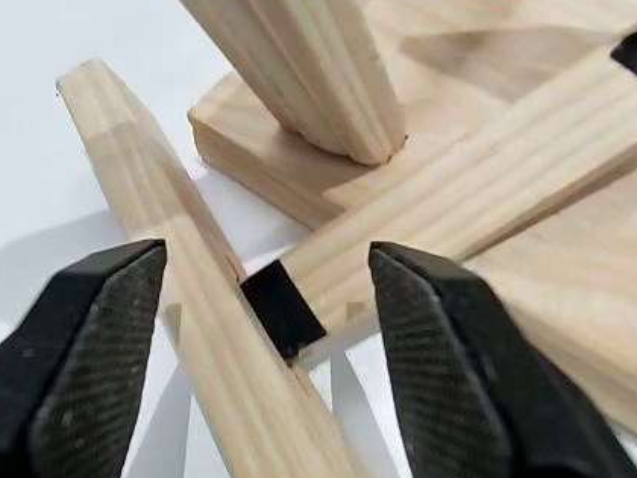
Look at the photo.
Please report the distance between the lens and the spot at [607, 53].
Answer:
about 0.140 m
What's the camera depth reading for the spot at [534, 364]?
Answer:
about 0.062 m
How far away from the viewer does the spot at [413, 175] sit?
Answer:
about 0.134 m
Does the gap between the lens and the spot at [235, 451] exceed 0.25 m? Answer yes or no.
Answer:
no
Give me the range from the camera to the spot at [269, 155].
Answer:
about 0.149 m
